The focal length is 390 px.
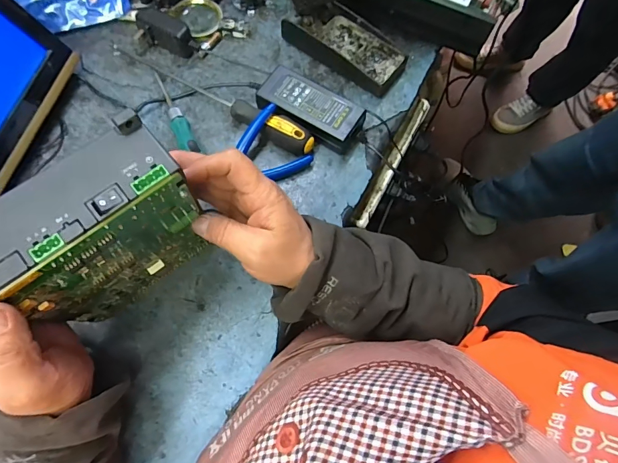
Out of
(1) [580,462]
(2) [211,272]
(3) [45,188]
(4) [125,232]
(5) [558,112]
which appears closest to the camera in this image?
(1) [580,462]

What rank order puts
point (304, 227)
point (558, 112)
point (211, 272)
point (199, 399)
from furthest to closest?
point (558, 112), point (211, 272), point (199, 399), point (304, 227)

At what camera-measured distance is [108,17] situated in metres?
0.524

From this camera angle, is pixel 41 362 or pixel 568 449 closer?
pixel 568 449

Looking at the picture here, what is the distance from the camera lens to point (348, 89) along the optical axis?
0.515 metres

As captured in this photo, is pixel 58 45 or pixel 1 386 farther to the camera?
pixel 58 45

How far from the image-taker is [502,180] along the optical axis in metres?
1.089

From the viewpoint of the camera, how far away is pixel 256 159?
0.471 m

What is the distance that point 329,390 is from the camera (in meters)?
0.251

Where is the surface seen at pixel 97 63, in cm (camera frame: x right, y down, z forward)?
(-28.3, -22.5, 51.7)

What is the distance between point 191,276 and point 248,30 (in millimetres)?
347

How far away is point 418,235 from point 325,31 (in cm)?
96.2

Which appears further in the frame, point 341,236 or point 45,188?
point 341,236

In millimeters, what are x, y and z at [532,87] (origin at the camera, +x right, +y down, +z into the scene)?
(850, -548, 1467)

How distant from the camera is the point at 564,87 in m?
1.400

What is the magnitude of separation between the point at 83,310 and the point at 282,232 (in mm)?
182

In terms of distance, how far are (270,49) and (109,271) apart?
383mm

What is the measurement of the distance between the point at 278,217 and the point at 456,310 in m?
0.192

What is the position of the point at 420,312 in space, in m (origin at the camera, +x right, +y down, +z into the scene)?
(0.105, 0.076, 0.361)

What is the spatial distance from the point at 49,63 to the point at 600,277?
88.8 cm

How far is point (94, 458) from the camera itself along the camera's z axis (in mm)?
288

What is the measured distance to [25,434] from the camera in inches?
9.88

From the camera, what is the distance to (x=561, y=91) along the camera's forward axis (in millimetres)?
1409
